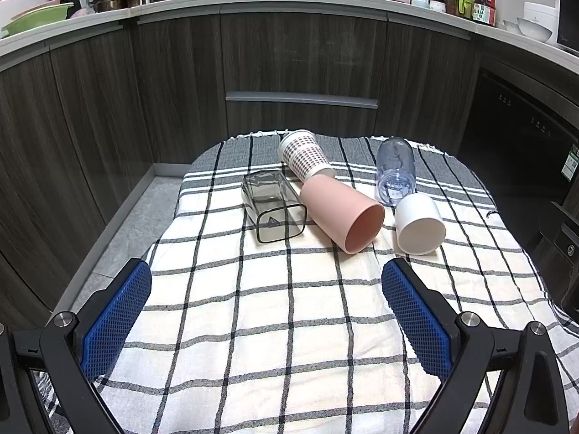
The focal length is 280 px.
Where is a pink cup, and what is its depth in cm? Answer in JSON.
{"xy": [352, 218], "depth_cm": 30.7}
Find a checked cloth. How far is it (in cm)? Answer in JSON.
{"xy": [275, 351], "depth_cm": 23.7}
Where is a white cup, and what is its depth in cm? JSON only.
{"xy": [420, 226], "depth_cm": 30.8}
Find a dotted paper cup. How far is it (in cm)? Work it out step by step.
Location: (298, 150)
Edges: (290, 167), (321, 149)
Apparent size = sqrt((321 - 290)^2 + (167 - 149)^2) = 36 px
True size: about 5.9 cm
Depth = focal length * true size / apparent size = 280 * 5.9 / 36 = 45.9 cm
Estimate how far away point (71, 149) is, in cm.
71.1
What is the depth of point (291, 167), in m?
0.467
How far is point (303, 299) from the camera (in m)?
0.290
